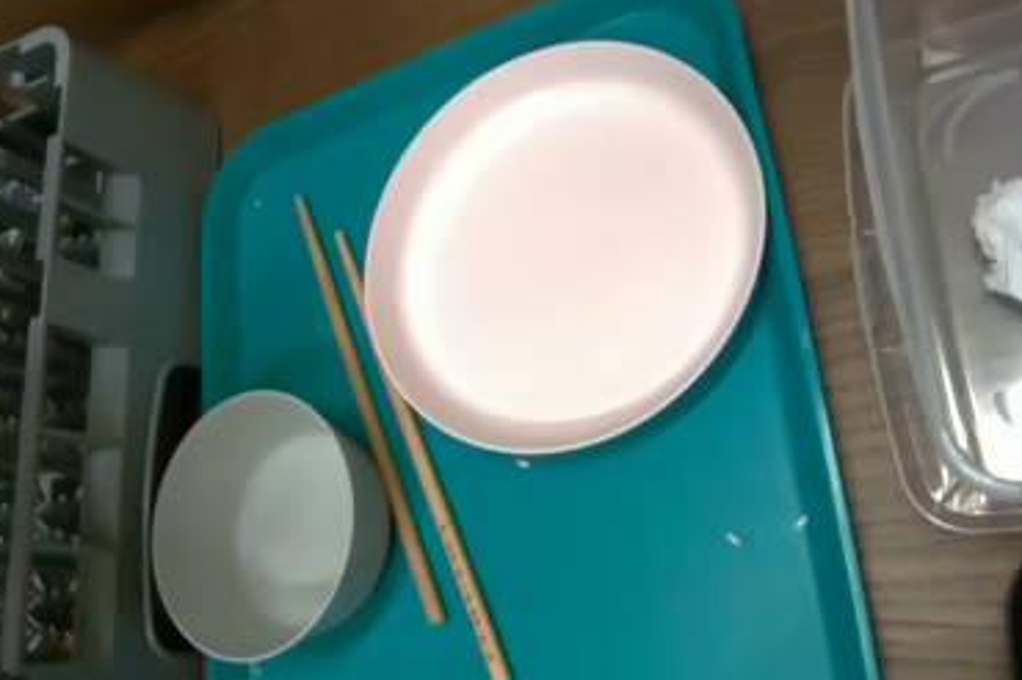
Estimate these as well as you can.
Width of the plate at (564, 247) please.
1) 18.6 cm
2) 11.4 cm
1
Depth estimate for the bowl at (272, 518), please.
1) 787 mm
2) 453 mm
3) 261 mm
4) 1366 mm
2
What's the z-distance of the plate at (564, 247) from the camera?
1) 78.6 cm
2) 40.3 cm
2
